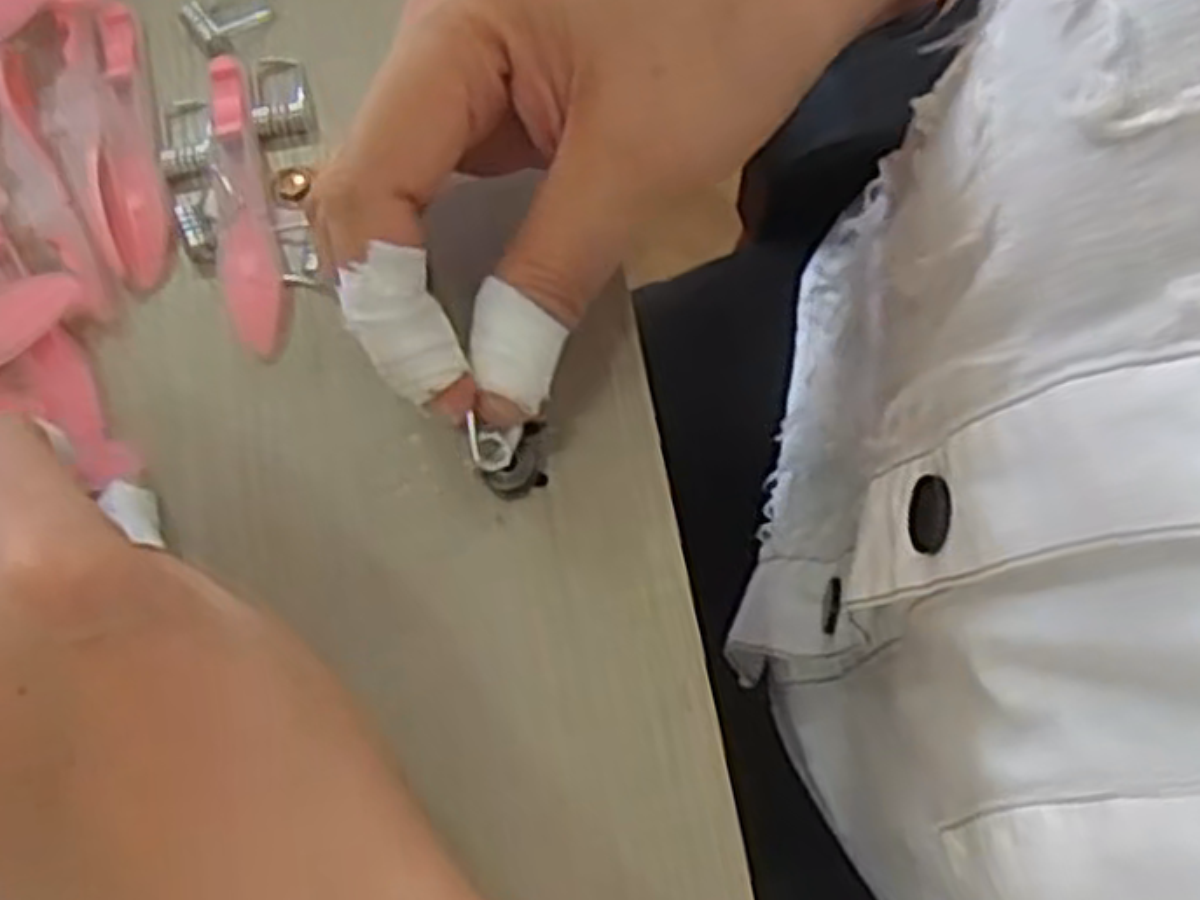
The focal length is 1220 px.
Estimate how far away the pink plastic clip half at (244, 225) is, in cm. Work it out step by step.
Opposite edges: (211, 62), (267, 360)
True size ≈ 7.4 cm
Apparent size = √((267 − 211)² + (360 − 62)²) = 303 px
Depth = focal length × true size / apparent size = 1220 × 7.4 / 303 = 29.8 cm
